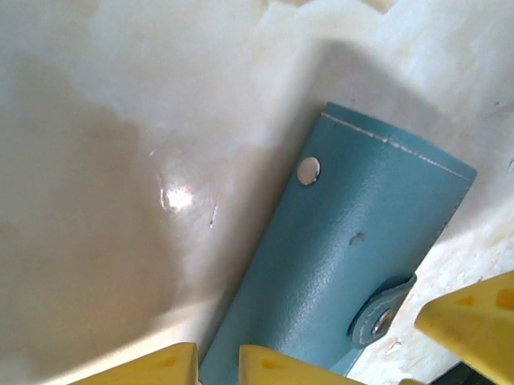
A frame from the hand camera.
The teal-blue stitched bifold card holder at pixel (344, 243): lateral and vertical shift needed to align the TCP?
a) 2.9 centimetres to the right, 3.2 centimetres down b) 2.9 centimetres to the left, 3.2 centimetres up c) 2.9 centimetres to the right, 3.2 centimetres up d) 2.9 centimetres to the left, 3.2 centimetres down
c
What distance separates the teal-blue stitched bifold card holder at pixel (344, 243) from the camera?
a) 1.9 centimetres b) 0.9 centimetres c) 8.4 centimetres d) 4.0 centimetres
c
